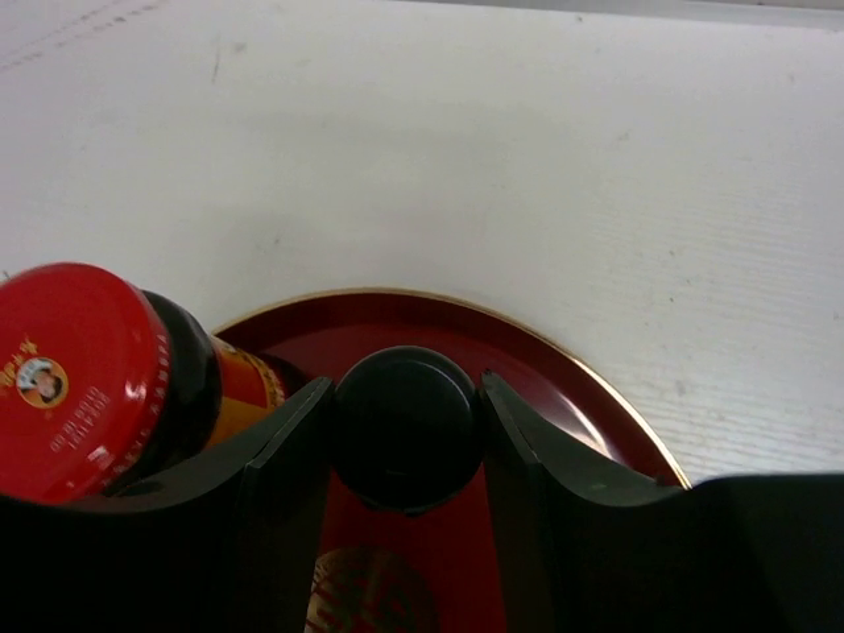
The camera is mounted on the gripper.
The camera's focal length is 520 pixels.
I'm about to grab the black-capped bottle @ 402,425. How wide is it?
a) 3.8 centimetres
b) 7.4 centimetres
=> a) 3.8 centimetres
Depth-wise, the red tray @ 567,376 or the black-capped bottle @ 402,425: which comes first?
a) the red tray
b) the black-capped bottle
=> b) the black-capped bottle
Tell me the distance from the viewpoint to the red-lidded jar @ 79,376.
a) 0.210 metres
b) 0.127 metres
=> b) 0.127 metres
